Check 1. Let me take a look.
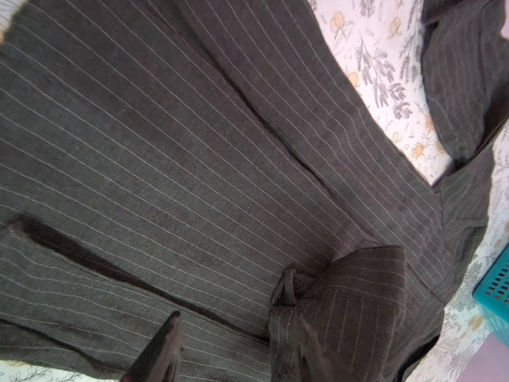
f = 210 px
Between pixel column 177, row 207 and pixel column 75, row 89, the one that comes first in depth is pixel column 75, row 89.
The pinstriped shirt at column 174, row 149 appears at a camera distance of 15.9cm.
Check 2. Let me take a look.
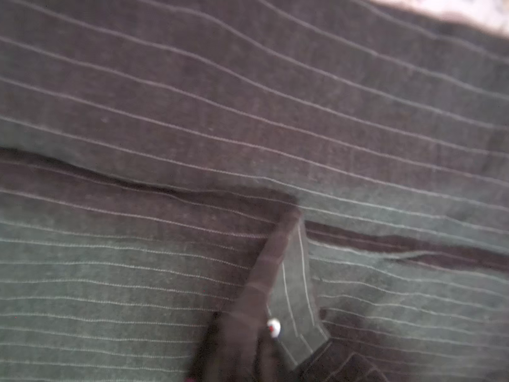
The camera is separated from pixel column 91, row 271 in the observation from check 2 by 9.9cm.
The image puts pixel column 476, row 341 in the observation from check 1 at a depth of 56.1cm.
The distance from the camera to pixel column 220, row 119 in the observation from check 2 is 8.9cm.
